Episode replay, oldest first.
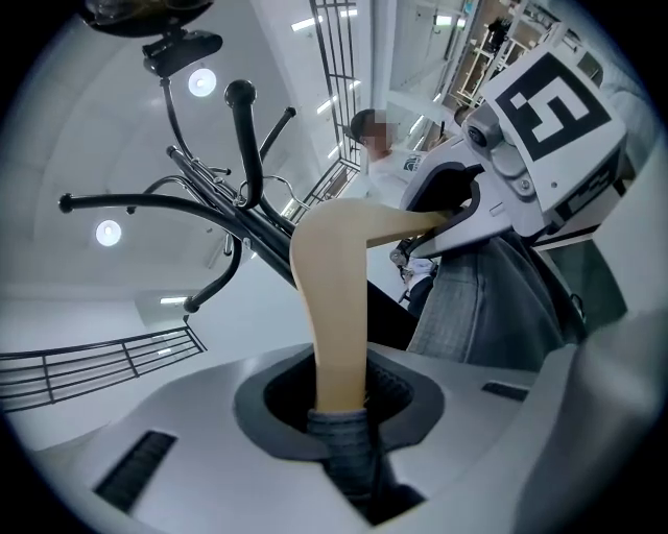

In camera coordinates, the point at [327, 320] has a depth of 0.09 m.
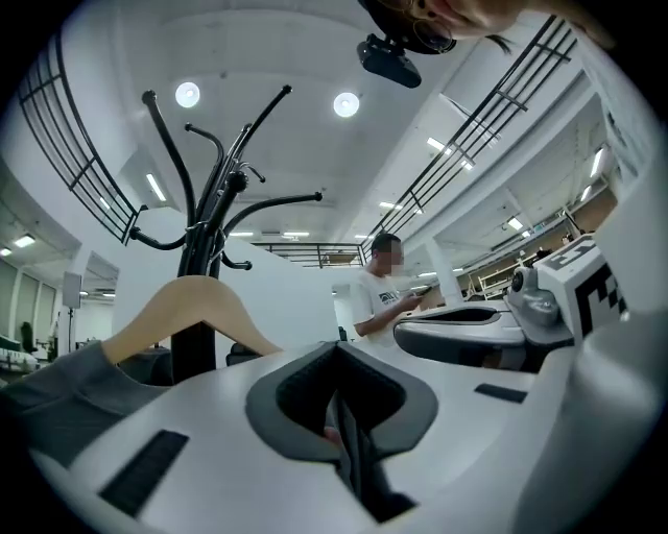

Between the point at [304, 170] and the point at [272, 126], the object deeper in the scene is the point at [304, 170].
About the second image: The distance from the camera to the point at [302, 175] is 4.69 m.
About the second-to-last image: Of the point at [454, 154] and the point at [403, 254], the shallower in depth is the point at [454, 154].
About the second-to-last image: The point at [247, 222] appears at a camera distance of 0.16 m.
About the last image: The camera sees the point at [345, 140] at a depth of 3.73 m.
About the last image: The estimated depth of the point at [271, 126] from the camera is 3.10 m.
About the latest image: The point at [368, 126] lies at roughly 3.33 m from the camera.
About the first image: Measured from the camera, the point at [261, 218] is 0.17 m away.
